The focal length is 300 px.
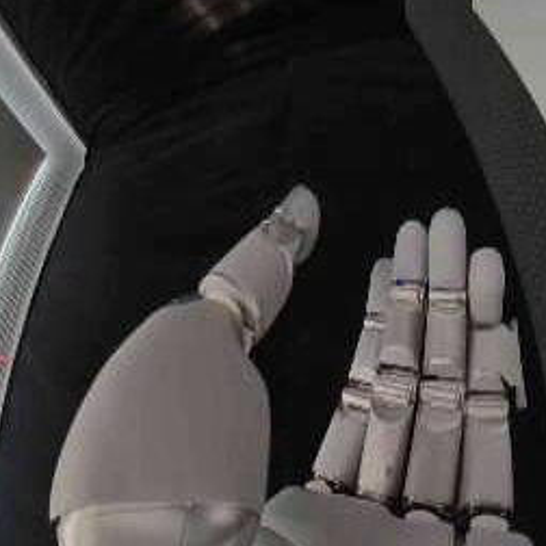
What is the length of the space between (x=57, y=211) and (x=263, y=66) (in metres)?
0.940

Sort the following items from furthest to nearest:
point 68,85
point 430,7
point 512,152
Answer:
1. point 68,85
2. point 430,7
3. point 512,152

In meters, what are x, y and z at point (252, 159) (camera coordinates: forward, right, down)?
(0.771, -0.057, -0.245)

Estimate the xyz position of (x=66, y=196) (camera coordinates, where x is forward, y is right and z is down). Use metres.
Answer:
(1.083, -0.889, -0.286)

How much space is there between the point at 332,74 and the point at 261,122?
23.6cm

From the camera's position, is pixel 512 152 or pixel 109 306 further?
pixel 109 306

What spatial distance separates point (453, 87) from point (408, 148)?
0.247 meters

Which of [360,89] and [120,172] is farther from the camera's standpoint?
[120,172]

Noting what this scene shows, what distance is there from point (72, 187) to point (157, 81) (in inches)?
20.35

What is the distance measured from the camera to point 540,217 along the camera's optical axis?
207 millimetres

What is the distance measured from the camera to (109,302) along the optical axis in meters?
0.792

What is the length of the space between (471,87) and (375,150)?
1.087 ft

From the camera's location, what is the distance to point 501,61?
224mm

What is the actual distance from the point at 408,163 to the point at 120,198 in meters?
0.900

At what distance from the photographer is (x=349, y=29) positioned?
81.3 cm

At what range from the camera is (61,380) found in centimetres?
77.4

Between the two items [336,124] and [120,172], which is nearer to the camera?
[336,124]

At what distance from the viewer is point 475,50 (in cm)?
27.2

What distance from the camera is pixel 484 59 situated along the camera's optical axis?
25.8cm

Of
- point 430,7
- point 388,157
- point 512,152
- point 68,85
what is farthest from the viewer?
point 68,85

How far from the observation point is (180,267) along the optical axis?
2.395ft

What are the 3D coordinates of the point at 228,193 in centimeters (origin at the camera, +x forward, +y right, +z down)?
(75.8, -11.6, -16.7)

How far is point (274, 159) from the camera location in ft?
2.438
